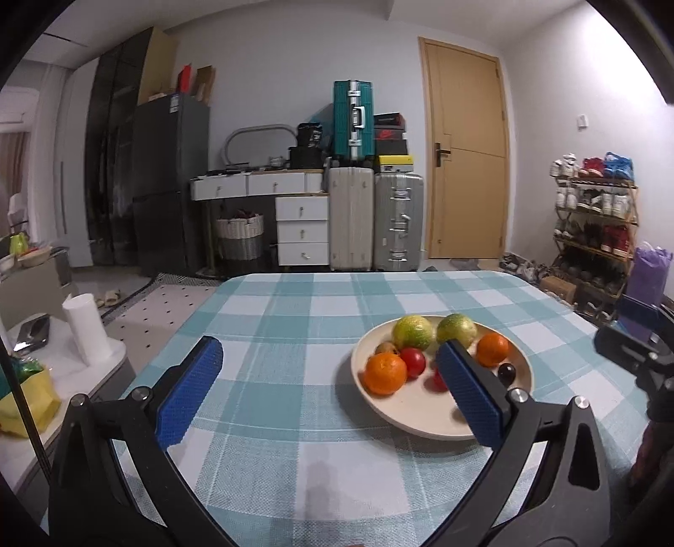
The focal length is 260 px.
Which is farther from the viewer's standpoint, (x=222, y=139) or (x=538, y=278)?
(x=222, y=139)

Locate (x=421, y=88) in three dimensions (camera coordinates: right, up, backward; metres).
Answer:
(0.801, 1.546, -1.805)

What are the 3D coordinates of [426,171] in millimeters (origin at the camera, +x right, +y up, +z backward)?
(830, 795, -2031)

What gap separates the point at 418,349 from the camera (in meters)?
0.256

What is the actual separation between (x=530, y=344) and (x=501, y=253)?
242.4 centimetres

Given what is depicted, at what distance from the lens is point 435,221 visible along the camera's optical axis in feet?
7.069

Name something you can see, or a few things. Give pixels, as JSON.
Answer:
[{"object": "paper roll", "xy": [86, 330]}]

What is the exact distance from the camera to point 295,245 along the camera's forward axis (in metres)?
1.737

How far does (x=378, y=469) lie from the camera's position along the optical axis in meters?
0.144

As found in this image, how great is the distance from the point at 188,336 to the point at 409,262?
1610 millimetres

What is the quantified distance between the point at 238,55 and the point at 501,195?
111.65 inches

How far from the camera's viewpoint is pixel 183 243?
1.667 m

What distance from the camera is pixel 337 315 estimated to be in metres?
0.387

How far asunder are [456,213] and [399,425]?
2329 mm

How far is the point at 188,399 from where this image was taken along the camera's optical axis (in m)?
0.070

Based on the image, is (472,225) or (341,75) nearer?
(341,75)

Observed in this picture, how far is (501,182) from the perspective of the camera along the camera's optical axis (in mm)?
2023

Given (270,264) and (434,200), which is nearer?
(270,264)
